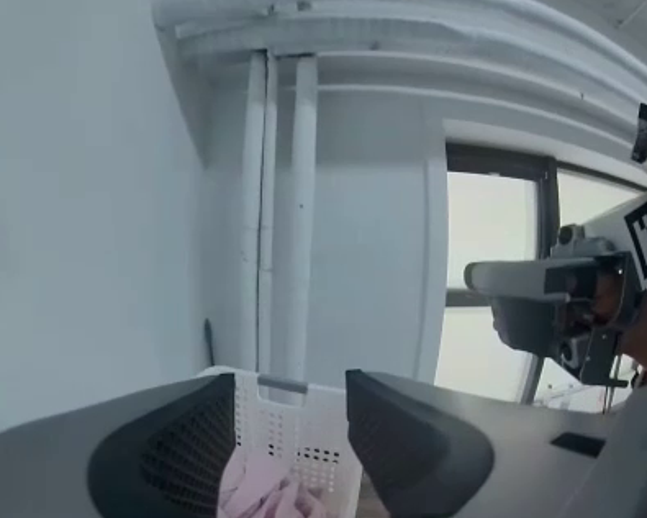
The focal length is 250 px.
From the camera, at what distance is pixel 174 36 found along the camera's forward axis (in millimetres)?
664

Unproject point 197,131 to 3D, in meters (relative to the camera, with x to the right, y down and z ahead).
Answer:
(-0.566, -0.583, 0.961)

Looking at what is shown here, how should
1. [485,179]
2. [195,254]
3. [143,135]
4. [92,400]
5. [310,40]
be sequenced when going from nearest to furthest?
[92,400], [143,135], [310,40], [195,254], [485,179]

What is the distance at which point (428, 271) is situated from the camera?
1.094m

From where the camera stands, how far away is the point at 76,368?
405 millimetres

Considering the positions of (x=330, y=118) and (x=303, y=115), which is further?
(x=330, y=118)

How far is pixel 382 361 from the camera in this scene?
112.2cm

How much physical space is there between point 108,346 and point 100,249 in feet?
0.900

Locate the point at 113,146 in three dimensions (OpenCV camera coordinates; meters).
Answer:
(-0.577, -0.315, 0.509)

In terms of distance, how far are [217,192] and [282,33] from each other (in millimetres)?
741

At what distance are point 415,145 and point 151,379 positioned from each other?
1447 millimetres

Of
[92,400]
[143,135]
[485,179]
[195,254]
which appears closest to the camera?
[92,400]

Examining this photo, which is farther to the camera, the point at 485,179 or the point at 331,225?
the point at 485,179

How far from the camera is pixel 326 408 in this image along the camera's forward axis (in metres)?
0.341

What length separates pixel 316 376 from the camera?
3.678 feet

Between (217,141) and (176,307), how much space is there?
80.5cm

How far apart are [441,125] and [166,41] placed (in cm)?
123.4

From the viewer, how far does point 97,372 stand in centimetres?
47.0

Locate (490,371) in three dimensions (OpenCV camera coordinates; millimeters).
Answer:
(1107, 733, 1415)

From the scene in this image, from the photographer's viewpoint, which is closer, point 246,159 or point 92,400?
point 92,400

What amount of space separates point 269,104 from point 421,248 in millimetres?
885

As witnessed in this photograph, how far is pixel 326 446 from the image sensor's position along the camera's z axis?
34.5cm

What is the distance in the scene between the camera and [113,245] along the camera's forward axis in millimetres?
550
